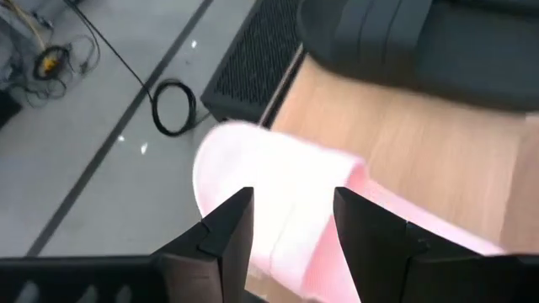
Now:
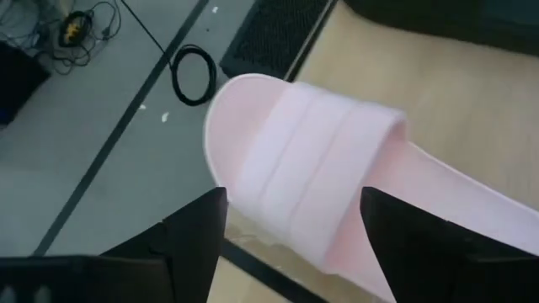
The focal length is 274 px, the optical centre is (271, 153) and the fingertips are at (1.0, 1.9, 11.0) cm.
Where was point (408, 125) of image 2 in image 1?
[367, 167]
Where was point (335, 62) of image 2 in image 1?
[307, 107]
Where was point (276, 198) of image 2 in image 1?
[258, 233]
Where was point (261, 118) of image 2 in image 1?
[243, 162]
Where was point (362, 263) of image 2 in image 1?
[335, 287]
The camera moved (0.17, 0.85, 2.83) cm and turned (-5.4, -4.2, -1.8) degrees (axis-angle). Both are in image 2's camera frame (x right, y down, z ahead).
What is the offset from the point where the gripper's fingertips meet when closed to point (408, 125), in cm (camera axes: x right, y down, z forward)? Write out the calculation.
Same point in image 1: (367, 167)
Lens distortion: small, but there's too little parallax to triangulate reliably
Depth by eye ≈ 19.5 cm
Right of the camera ≈ 9.9 cm
Down from the camera ≈ -2.0 cm
From the fingertips = (right, down, depth) − fingertips = (9.9, -2.0, 19.5) − (1.0, 1.9, 11.0) = (8.9, -3.9, 8.5) cm
Between the fingers? no
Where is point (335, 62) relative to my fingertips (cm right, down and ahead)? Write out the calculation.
Same point in image 1: (307, 107)
Lens distortion: small
With the camera's turn undone = (307, 107) rotated by (5.4, 4.2, 1.8) degrees = (331, 81)
Shift in y = 81 − 62 = 19 px
Pixels from centre = 81 − 153 = -72 px
Depth = (focal length × move down − pixels from centre × move ahead) / shift = (274 × 0.85 − (-72) × 2.83) / 19 = (232.9 − (-203.76)) / 19 = 436.66 / 19 = 23.0 cm
Right of the camera = (x − centre x) × depth / focal length = (335 − 271) × 23.0 / 274 = 5.4 cm
Down from the camera = (y − centre y) × depth / focal length = (62 − 153) × 23.0 / 274 = -7.6 cm
From the fingertips = (right, down, depth) − fingertips = (5.4, -7.6, 23.0) − (1.0, 1.9, 11.0) = (4.4, -9.5, 12.0) cm
Between the fingers? no
